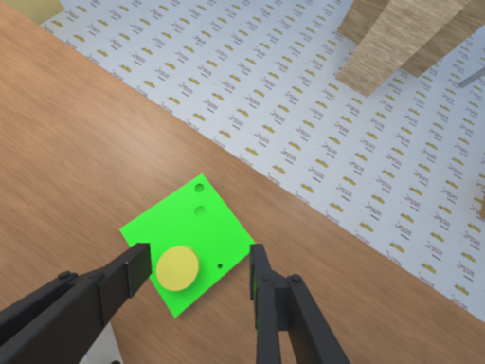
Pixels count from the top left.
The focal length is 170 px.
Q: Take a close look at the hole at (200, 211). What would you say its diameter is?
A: 0.6 inches.
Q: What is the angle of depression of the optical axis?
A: 73°.
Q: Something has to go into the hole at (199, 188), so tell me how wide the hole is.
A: 0.5 inches.
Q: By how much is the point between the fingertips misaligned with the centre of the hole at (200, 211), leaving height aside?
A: 1.9 inches.
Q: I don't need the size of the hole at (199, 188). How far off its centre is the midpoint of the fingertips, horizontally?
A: 3.2 inches.
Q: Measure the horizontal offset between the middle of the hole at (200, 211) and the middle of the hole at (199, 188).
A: 1.3 inches.
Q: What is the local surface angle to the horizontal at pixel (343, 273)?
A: 0°.
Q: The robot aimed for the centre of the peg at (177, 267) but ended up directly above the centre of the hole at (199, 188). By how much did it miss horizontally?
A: 4.1 inches.
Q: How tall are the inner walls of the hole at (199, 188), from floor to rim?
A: 0.3 inches.
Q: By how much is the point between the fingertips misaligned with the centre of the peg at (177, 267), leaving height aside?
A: 1.7 inches.
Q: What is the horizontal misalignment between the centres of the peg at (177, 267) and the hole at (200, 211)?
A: 2.8 inches.
